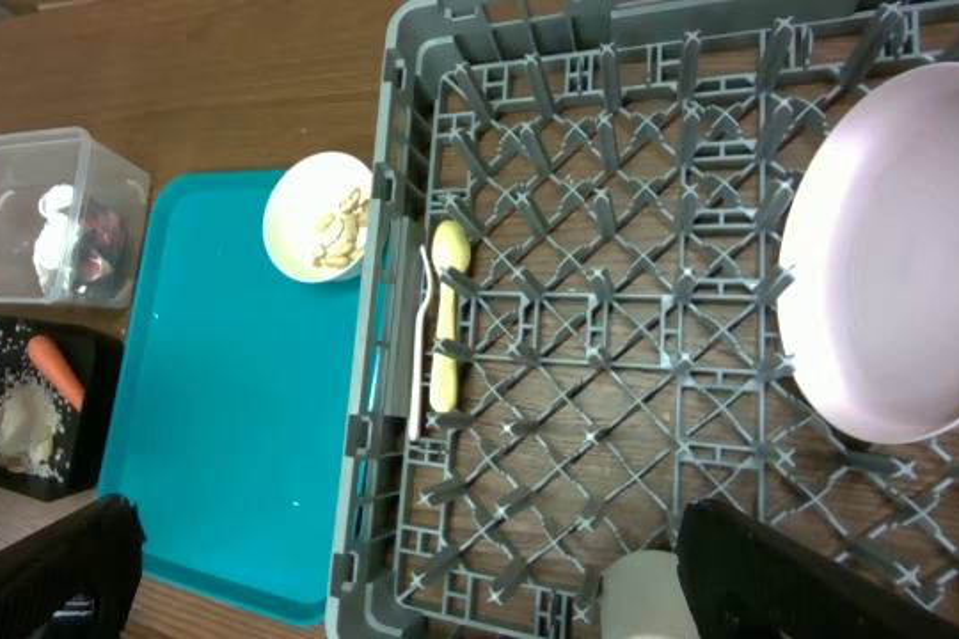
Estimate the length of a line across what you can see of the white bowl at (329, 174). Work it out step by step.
True size ≈ 11.8 cm
Edge pixels: (307, 283), (323, 154)
Apparent size = √((323 - 307)² + (283 - 154)²) = 130 px
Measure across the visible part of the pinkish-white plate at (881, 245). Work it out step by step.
True size ≈ 18.2 cm
Edge pixels: (879, 87), (879, 441)
Apparent size = 441 - 87 = 354 px
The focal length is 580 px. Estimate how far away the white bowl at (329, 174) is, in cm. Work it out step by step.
Distance from the camera = focal length × true size / apparent size = 580 × 11.8 / 130 = 52.6 cm
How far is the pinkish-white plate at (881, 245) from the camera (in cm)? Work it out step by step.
Distance from the camera = focal length × true size / apparent size = 580 × 18.2 / 354 = 29.8 cm
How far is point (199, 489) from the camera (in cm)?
55.9
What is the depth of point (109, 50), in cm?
74.7
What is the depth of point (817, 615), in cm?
6.4
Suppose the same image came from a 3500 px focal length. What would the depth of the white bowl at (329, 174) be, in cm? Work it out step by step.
Distance from the camera = focal length × true size / apparent size = 3500 × 11.8 / 130 = 317.7 cm
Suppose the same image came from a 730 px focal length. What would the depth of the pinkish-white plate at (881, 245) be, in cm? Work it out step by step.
Distance from the camera = focal length × true size / apparent size = 730 × 18.2 / 354 = 37.5 cm
